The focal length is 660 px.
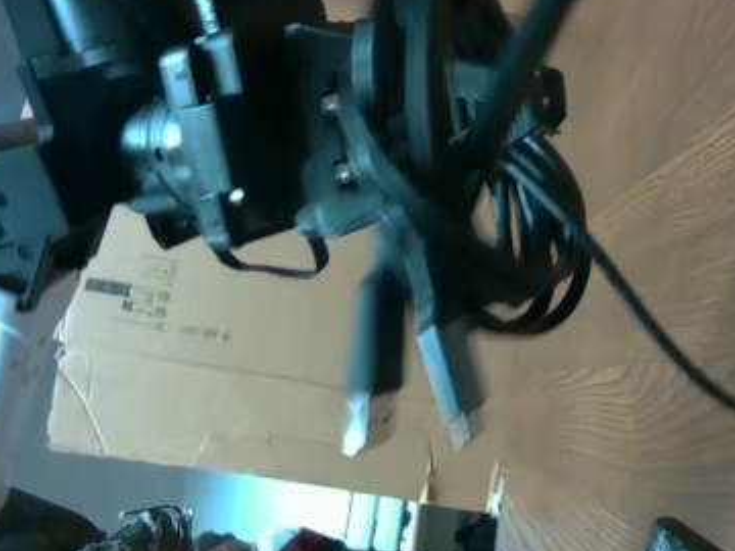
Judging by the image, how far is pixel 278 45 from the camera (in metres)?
0.20

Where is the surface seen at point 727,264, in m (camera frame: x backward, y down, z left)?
(-0.383, -0.007, -0.218)

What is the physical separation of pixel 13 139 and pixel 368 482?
0.80 m

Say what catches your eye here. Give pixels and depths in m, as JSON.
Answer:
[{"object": "cardboard box", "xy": [184, 349], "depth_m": 1.013}]

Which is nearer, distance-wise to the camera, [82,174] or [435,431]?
[82,174]

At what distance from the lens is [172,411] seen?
3.301 feet

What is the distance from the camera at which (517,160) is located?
0.18 metres

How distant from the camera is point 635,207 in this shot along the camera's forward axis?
555 mm

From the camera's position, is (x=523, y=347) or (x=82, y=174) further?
(x=523, y=347)

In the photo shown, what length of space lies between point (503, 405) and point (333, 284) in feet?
1.03

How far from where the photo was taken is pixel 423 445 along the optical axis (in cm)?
97.8

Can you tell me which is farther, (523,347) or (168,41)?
(523,347)

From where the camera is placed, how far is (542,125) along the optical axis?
0.18 m

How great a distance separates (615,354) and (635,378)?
5.2cm

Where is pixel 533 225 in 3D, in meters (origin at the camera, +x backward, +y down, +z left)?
(-0.181, -0.014, -0.046)

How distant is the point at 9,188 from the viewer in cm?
26.9

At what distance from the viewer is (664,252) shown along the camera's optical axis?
1.576 feet

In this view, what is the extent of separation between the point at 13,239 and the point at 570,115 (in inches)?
28.14
